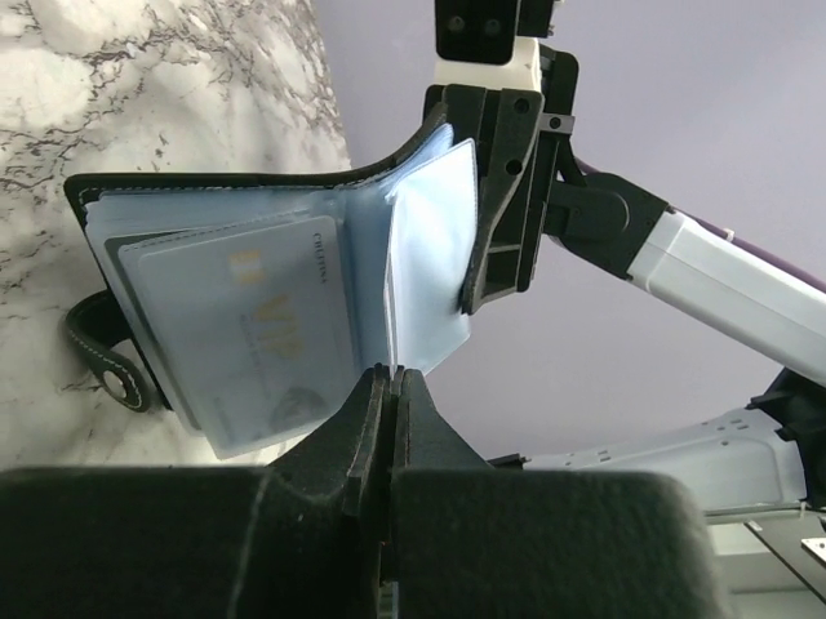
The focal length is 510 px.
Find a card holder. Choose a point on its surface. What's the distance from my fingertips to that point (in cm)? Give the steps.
Where the fingertips would meet: at (394, 379), depth ≈ 14.9 cm
Card holder: at (400, 254), depth ≈ 16.2 cm
Ahead = object depth − fingertip depth = 16.2 − 14.9 = 1.3 cm
Right of the fingertips ≈ 0.1 cm
Down from the fingertips ≈ -3.8 cm
Straight-line distance = √(ahead² + right² + down²) = √(1.3² + 0.1² + (-3.8)²) = 4.0 cm
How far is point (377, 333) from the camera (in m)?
0.169
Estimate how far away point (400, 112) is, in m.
0.601
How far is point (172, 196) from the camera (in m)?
0.134
